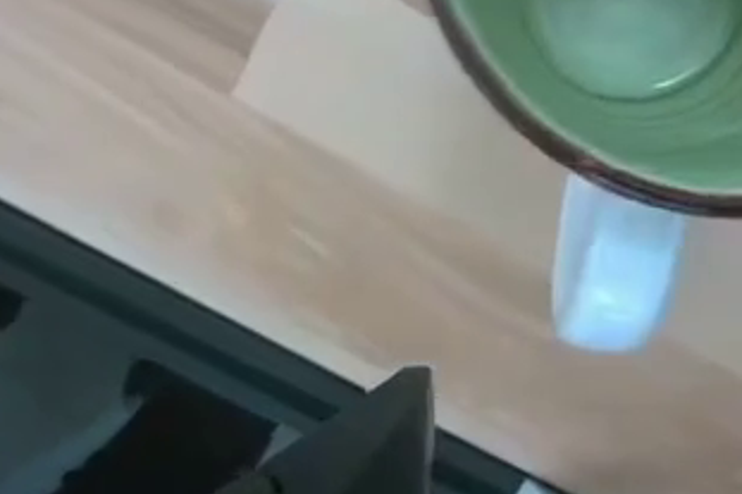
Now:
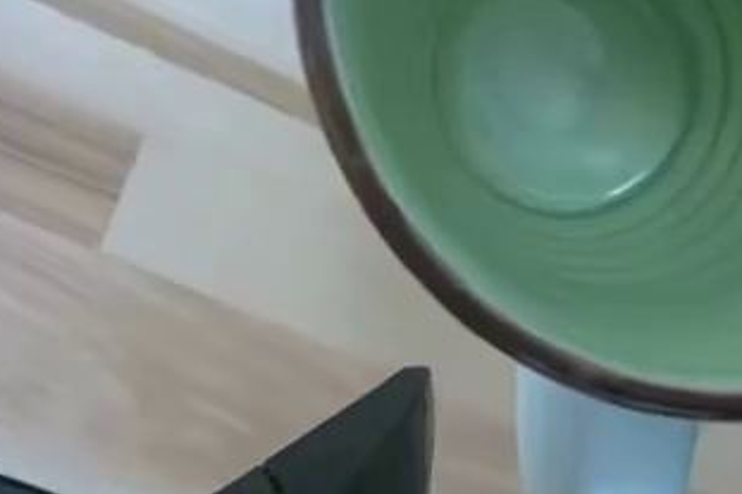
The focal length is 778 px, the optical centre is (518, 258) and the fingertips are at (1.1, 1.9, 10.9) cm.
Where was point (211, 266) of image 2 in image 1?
[320, 113]
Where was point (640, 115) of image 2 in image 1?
[695, 18]
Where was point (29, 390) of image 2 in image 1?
[169, 209]
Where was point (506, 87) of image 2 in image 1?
out of view
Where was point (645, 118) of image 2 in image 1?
[699, 20]
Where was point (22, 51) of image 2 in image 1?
out of view
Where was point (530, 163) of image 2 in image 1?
[597, 53]
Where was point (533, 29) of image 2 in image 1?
out of view
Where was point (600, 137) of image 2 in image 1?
[659, 34]
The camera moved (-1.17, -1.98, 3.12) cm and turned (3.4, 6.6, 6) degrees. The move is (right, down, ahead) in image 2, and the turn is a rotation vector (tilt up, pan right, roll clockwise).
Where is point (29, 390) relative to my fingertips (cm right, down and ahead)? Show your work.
In image 1: (169, 209)
Lens distortion: small
With the camera's turn undone = (169, 209) rotated by (-3.4, -6.6, -6) degrees = (54, 297)
Shift in y = 297 - 390 = -93 px
Pixels from centre = 297 - 258 = 39 px
Depth = (focal length * move down - pixels from centre * move ahead) / shift = (778 * (-1.98) - 39 * 3.12) / (-93) = (-1540.44 - 121.68) / (-93) = -1662.12 / (-93) = 17.9 cm
Right of the camera = (x - centre x) * depth / focal length = (29 - 518) * 17.9 / 778 = -11.3 cm
Down from the camera = (y - centre y) * depth / focal length = (390 - 258) * 17.9 / 778 = 3.0 cm
Offset = (right, down, depth) - fingertips = (-11.3, 3.0, 17.9) - (1.1, 1.9, 10.9) = (-12.4, 1.1, 7.0) cm
Between the fingers? no
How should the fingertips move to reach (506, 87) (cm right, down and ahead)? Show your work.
In image 1: out of view, so can't triangulate
Depth by eye ~ 16.4 cm
Right of the camera = (x - centre x) * depth / focal length = (506 - 518) * 16.4 / 778 = -0.3 cm
Down from the camera = (y - centre y) * depth / focal length = (87 - 258) * 16.4 / 778 = -3.6 cm
Offset = (right, down, depth) - fingertips = (-0.3, -3.6, 16.4) - (1.1, 1.9, 10.9) = (-1.4, -5.5, 5.5) cm
Between the fingers? no
